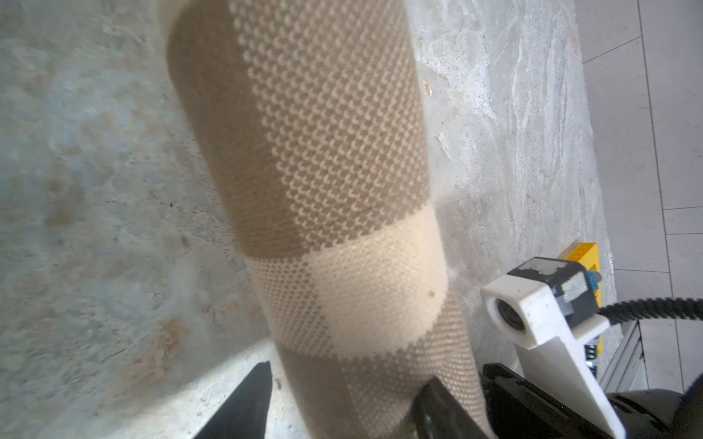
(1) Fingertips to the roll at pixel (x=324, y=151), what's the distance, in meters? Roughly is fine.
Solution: 0.08 meters, roughly.
